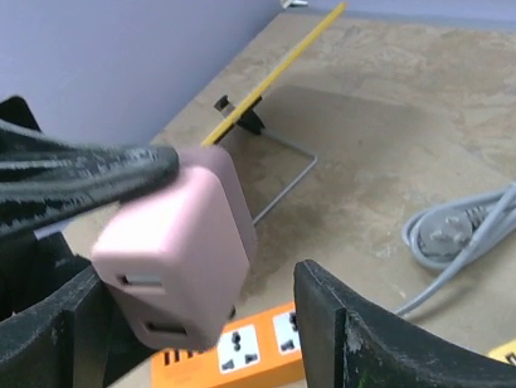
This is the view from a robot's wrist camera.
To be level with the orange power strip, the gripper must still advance 7 centimeters.
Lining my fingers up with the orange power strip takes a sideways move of 4 centimeters right.
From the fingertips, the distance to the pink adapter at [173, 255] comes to 4 centimeters.
